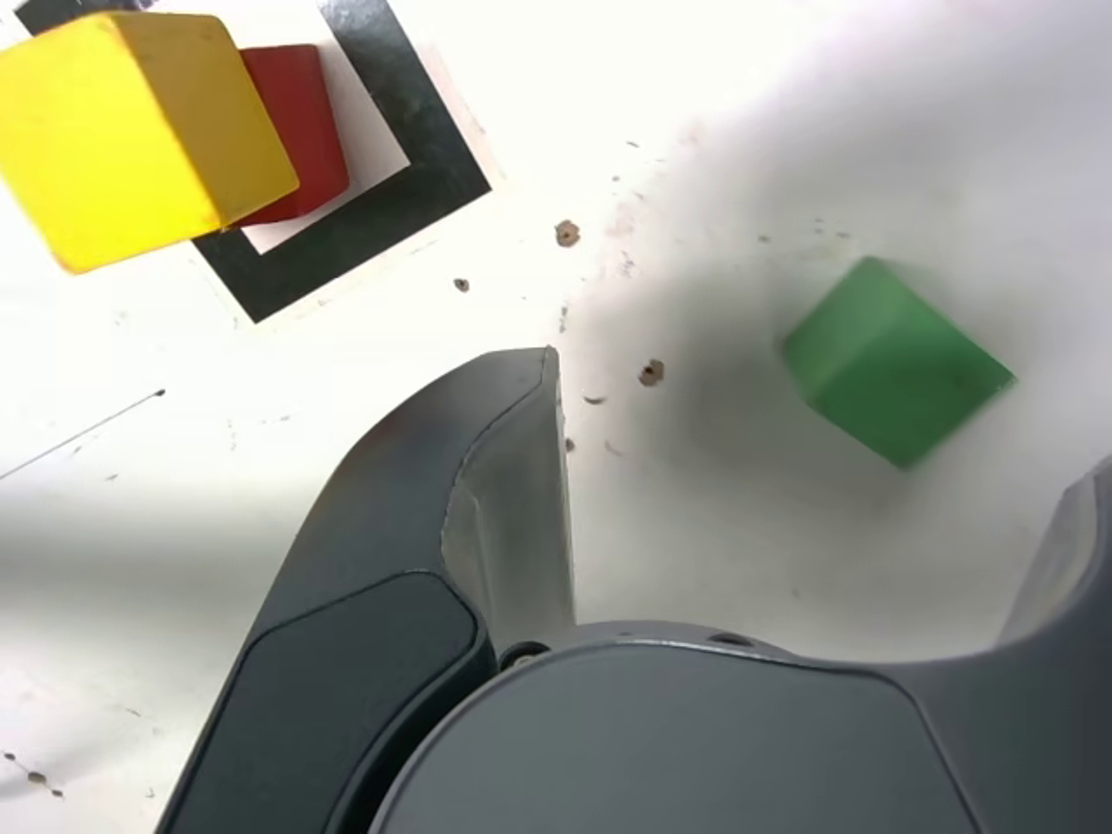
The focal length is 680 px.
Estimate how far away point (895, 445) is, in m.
0.20
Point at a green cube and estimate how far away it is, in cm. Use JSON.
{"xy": [895, 358], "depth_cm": 18.4}
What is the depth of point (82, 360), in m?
0.25
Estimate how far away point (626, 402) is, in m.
0.24
